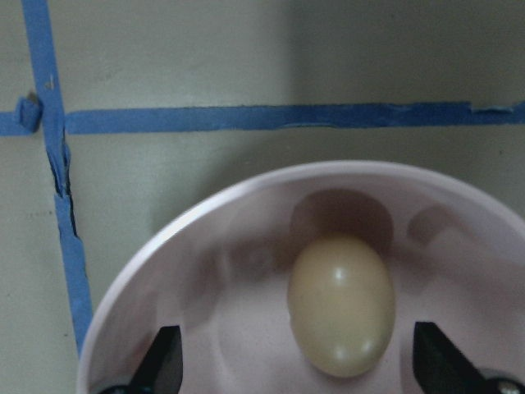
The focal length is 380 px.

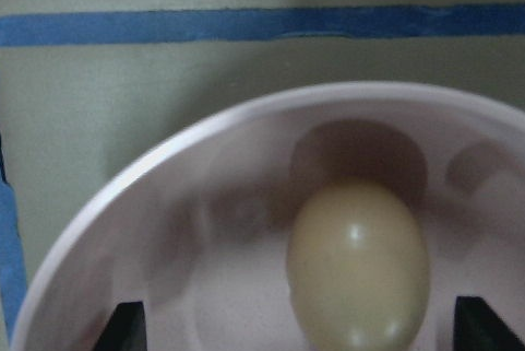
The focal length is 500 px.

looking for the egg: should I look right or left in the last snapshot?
right
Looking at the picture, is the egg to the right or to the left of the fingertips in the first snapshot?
right
